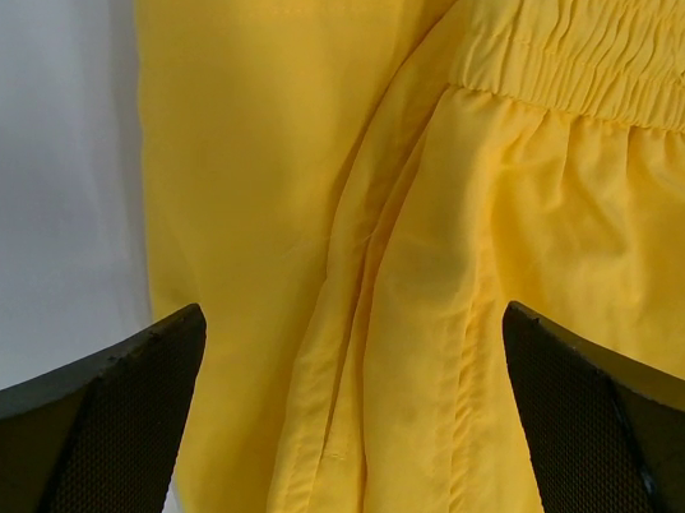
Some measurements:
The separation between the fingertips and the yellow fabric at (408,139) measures 0.069 m.
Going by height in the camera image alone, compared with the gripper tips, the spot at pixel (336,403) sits lower.
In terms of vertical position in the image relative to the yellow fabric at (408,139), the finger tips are further down.
